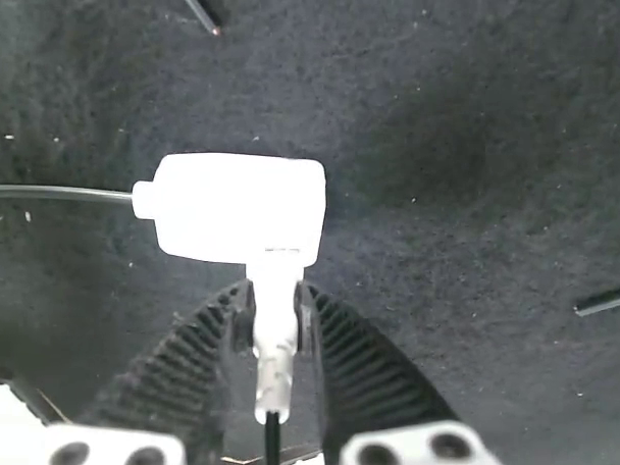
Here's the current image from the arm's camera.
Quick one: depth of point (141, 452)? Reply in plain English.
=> About 2.9 inches from the camera.
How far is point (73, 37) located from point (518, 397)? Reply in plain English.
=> I'd say 8.9 inches.
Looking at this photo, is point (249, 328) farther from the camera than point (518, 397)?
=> no
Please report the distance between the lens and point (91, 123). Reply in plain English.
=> Approximately 5.1 inches.
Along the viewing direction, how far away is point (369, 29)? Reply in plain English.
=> Estimated at 4.4 inches.
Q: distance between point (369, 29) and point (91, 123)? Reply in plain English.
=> They're about 3.1 inches apart.
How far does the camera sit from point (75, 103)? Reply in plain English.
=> Depth: 4.9 inches.
